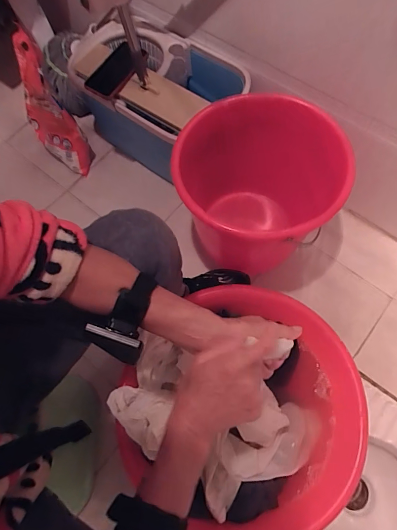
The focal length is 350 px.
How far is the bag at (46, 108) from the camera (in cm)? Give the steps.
Edge pixels: (12, 33), (87, 175)
Actual span ≈ 45.6 cm
Span in the image = sqrt((87 - 12)^2 + (175 - 33)^2) = 161 px
Depth = focal length * actual span / span in the image = 350 * 45.6 / 161 = 99.1 cm
